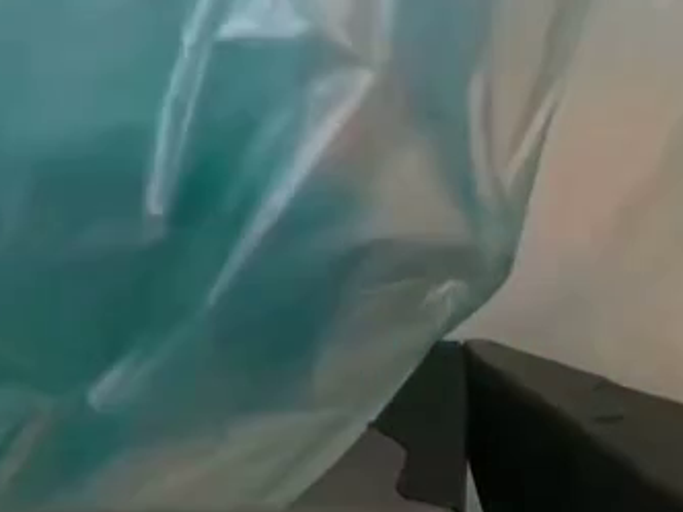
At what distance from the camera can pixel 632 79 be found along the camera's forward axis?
0.489 ft

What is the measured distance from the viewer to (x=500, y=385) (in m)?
0.09

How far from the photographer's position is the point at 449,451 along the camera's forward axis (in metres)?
0.07

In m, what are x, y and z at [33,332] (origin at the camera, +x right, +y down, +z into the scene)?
(-0.071, 0.018, 0.160)

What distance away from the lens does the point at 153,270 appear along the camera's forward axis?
0.521 ft

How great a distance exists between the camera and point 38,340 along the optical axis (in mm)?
160

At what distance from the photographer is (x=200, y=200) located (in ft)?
0.52

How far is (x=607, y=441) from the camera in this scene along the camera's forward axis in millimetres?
55

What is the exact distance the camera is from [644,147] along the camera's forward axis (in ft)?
0.48

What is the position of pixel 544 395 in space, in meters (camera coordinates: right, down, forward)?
(0.022, 0.015, 0.071)

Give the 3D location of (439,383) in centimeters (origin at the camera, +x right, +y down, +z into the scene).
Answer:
(1.3, 1.7, 8.7)

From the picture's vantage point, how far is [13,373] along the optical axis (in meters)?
0.16
